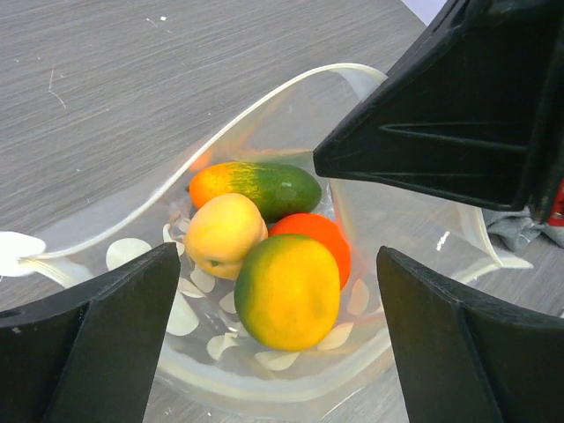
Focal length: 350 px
breadth of the yellow fruit seen at (x=288, y=282) (cm): 6.8
